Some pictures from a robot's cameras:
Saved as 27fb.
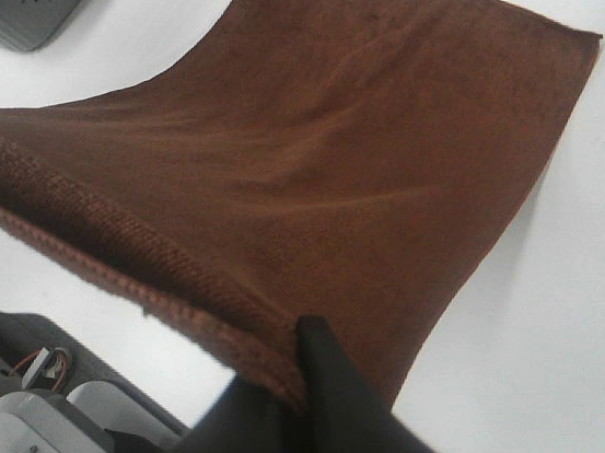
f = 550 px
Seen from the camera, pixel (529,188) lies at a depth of 43 cm.
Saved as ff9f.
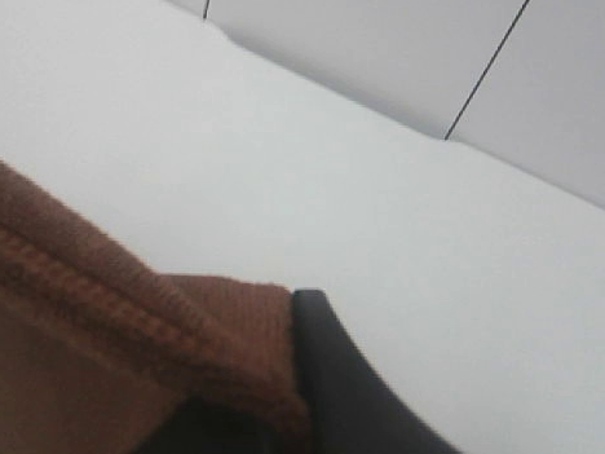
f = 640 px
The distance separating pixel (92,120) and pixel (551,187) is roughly 51 cm.
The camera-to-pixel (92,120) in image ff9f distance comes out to 63 cm.
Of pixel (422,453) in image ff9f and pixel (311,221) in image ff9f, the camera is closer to pixel (422,453) in image ff9f.
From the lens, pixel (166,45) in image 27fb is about 54 cm away.
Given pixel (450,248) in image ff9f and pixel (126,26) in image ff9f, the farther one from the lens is pixel (126,26) in image ff9f.
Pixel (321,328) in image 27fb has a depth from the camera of 11 cm.
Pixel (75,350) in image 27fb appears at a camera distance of 50 cm.
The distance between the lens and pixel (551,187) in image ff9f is 75 cm.
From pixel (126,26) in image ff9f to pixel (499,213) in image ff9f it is 48 cm.
